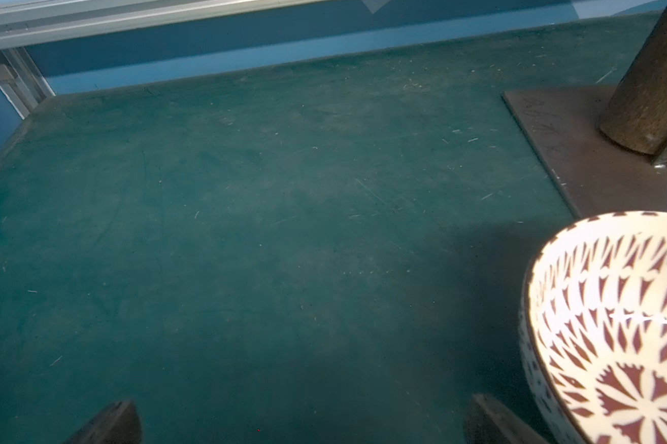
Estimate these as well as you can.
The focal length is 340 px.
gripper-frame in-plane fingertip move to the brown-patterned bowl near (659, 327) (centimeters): right: 16.3, then down: 2.7
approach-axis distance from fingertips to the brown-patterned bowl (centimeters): 5.3
